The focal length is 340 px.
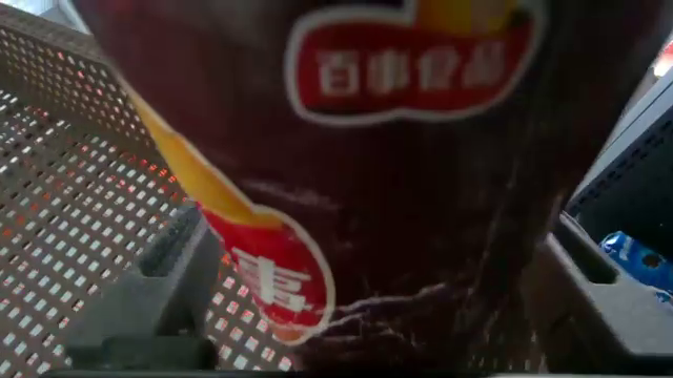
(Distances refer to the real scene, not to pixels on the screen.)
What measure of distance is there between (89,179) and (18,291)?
0.087m

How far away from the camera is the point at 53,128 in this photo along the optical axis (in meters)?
0.288

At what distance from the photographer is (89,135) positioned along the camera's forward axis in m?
0.282

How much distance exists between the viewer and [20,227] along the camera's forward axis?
0.246 m

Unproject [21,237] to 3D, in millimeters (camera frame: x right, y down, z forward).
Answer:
(-225, 32, 243)

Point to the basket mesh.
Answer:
(63,232)

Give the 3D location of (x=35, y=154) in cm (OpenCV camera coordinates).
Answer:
(-24.5, -3.2, 27.7)

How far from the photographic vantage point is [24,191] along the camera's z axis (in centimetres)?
26.1

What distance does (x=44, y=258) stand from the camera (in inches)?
9.24

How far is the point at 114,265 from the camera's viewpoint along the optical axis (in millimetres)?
233

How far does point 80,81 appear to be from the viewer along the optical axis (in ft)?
0.808

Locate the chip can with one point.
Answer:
[421,156]

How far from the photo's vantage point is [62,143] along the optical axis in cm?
28.0
